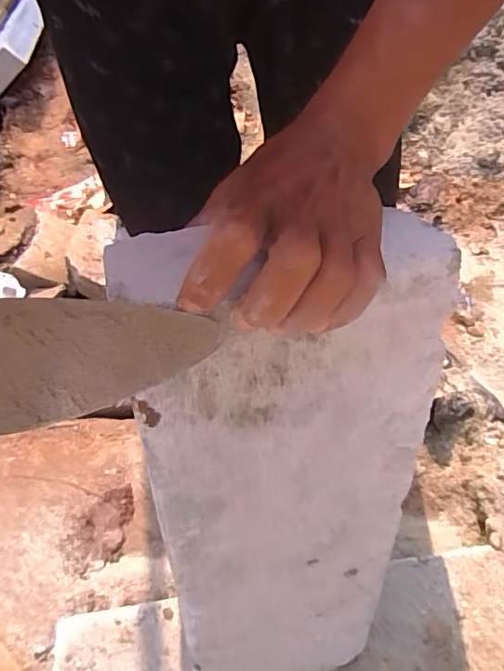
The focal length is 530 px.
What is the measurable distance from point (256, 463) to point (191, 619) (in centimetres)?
20.5

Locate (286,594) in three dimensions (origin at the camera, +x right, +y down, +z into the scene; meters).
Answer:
(0.036, 0.234, 0.501)

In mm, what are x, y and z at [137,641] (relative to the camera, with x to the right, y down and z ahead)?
(-140, 385, 718)

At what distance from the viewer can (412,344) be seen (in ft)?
1.062

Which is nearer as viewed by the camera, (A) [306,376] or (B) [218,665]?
(A) [306,376]

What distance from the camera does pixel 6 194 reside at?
142.9cm

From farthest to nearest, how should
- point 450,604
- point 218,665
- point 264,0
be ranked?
point 450,604
point 218,665
point 264,0

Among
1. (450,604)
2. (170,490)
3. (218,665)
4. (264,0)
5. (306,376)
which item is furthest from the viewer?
(450,604)

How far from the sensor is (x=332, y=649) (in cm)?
61.3

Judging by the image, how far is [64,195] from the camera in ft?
4.618

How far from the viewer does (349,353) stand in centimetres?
31.6

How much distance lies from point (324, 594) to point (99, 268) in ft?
2.892

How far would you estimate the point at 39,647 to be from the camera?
0.796 metres

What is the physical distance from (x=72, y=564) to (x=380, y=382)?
2.310ft

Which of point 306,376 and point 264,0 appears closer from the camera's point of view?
point 306,376

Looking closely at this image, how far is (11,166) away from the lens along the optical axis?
148.6 cm

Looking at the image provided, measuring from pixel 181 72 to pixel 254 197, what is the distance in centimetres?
33.0

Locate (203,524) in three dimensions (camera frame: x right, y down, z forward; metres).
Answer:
(-0.031, 0.130, 0.385)

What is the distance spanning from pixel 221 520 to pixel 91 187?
121.9 cm

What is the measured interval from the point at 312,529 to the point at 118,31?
17.97 inches

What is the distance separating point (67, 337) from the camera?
266 mm

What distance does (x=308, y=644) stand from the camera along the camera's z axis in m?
0.581
